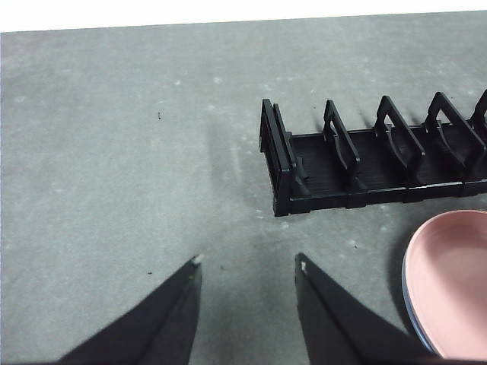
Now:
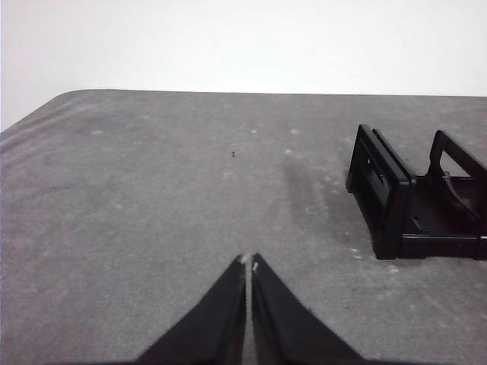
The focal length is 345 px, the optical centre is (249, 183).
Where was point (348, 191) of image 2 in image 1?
[260, 150]
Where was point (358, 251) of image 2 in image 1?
[261, 211]
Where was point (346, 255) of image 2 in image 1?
[252, 216]
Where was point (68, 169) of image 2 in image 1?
[3, 152]
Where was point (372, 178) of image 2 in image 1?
[272, 150]
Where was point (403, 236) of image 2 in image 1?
[291, 199]
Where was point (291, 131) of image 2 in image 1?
[213, 79]
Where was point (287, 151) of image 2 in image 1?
[209, 107]
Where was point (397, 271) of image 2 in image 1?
[287, 226]
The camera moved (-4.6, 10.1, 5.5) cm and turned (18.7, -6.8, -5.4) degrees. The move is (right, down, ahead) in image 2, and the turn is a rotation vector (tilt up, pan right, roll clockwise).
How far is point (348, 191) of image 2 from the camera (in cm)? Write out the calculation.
Same point in image 1: (260, 150)
Lens distortion: small
With the camera's turn undone = (260, 150) rotated by (-18.7, 6.8, 5.4) degrees = (300, 268)
Disparity in y = 268 - 191 = 77 px
Pixels from centre = 268 - 183 = 85 px
Depth = (focal length * move down - pixels from centre * move ahead) / disparity = (345 * 10.1 - 85 * 5.5) / 77 = (3484.5 - 467.5) / 77 = 3017 / 77 = 39.2 cm
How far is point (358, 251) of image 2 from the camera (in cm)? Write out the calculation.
Same point in image 1: (261, 211)
Lens distortion: small
With the camera's turn undone = (261, 211) rotated by (-18.7, 6.8, 5.4) degrees = (297, 336)
Disparity in y = 336 - 251 = 85 px
Pixels from centre = 336 - 183 = 153 px
Depth = (focal length * move down - pixels from centre * move ahead) / disparity = (345 * 10.1 - 153 * 5.5) / 85 = (3484.5 - 841.5) / 85 = 2643 / 85 = 31.1 cm
